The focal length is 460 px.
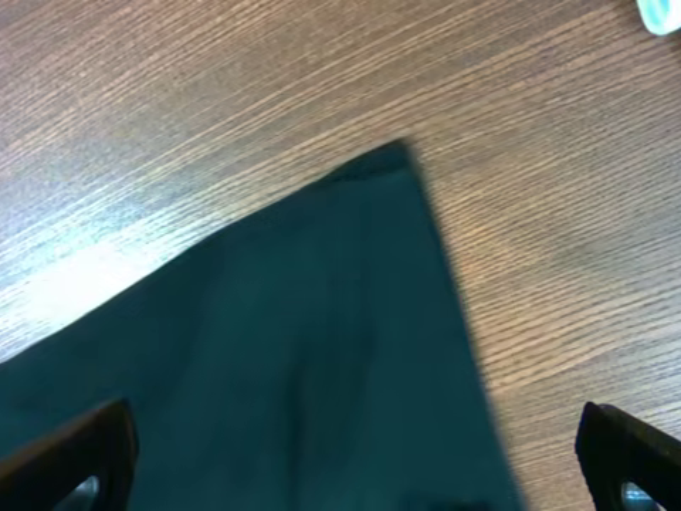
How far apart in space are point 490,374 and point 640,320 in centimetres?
7.0

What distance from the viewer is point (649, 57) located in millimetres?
179

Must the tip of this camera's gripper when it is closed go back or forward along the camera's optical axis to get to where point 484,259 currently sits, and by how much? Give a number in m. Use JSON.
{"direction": "forward", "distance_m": 0.110}

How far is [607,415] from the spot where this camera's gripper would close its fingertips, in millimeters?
46

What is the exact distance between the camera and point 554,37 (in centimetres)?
18.6

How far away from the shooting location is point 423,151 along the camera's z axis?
0.671 feet

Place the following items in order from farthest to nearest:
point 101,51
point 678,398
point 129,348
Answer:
1. point 129,348
2. point 101,51
3. point 678,398

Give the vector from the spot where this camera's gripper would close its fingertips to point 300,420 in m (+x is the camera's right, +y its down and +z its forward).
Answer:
(-0.026, 0.050, 0.142)

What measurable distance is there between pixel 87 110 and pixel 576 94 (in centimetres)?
23.4

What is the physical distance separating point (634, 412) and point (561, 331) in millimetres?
50

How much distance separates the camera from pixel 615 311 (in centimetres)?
19.5

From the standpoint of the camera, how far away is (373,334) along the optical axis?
0.725 ft

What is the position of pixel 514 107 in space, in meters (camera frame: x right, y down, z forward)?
(0.075, -0.064, 0.193)

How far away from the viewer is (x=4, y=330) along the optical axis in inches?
10.62

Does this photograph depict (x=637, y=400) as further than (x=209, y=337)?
No

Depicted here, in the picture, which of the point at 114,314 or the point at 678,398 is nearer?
the point at 678,398

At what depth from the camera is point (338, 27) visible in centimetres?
20.5

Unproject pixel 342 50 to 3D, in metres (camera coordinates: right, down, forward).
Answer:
(0.001, -0.092, 0.206)

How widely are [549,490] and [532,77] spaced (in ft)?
0.62

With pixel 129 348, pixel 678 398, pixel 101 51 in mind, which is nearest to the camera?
pixel 678 398

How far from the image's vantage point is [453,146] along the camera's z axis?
20.1 cm

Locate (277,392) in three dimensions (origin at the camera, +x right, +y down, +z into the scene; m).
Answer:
(-0.032, 0.070, 0.237)

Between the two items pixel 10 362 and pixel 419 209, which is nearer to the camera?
pixel 419 209

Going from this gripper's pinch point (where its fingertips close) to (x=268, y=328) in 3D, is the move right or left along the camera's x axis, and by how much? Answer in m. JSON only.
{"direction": "left", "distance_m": 0.041}

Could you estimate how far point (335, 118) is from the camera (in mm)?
211

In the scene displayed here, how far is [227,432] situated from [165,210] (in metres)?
0.12

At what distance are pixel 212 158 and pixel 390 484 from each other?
185mm
